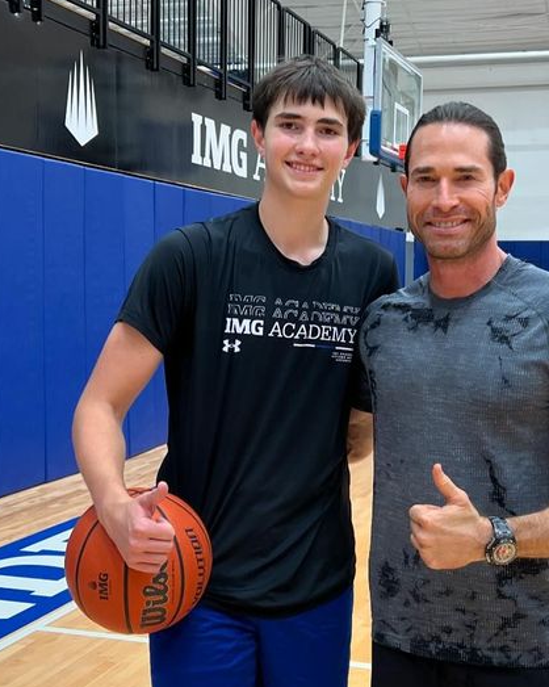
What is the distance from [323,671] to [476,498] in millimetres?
461

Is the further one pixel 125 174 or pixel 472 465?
pixel 125 174

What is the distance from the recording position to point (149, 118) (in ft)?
27.2

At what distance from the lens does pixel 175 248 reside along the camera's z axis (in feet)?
5.82

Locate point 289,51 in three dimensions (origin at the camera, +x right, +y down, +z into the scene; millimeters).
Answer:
(190, -3422, 11870)

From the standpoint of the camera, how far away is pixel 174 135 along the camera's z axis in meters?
8.71

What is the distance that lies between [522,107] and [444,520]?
65.3 ft

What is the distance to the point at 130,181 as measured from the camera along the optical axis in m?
8.03

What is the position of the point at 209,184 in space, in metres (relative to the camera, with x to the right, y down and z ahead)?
(-0.59, -1.47, 9.40)

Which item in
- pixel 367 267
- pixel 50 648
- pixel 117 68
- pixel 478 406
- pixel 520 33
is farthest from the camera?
pixel 520 33

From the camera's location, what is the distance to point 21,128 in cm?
675

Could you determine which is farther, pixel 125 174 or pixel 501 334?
pixel 125 174

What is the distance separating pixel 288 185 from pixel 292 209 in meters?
0.05

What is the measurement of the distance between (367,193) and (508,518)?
41.3 feet

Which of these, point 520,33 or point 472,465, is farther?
point 520,33

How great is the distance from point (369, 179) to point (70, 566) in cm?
1253

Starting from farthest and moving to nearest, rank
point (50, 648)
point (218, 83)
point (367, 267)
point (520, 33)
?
point (520, 33) → point (218, 83) → point (50, 648) → point (367, 267)

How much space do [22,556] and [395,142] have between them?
30.3 feet

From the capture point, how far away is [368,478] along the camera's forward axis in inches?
308

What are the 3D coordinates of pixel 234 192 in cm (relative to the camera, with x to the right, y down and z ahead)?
(-38, -148, 993)

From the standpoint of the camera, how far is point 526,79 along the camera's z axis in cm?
1992

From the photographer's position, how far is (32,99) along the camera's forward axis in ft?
22.4

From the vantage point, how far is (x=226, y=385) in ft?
5.79
